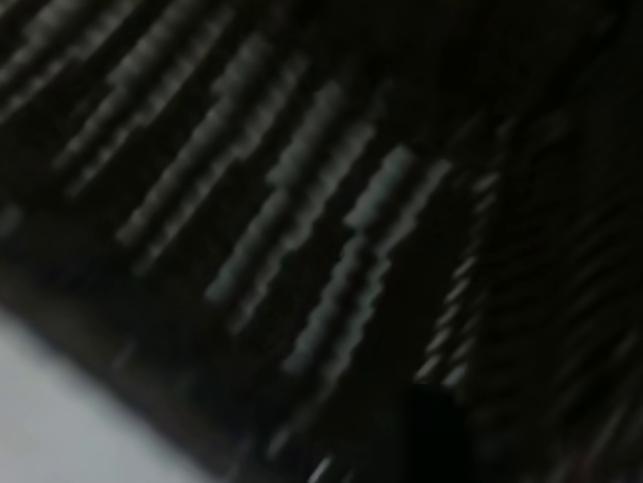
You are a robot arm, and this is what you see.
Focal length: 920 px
The depth of the spot at (413, 41) is 9 inches.
The spot at (479, 108) lies at a distance from the spot at (563, 37) of about 1 inch.
The spot at (479, 108) is more remote from the camera than the spot at (470, 453) by 5 inches.
The straight-line distance between the spot at (191, 44) and the spot at (454, 72) is 3 inches.
The camera sees the spot at (563, 37) at a depth of 8 inches.
Seen from the camera, the spot at (189, 12) lies at a depth of 9 inches.
The camera sees the spot at (191, 44) at a depth of 9 inches.
The z-distance from the camera to the spot at (454, 72) is 9 inches.
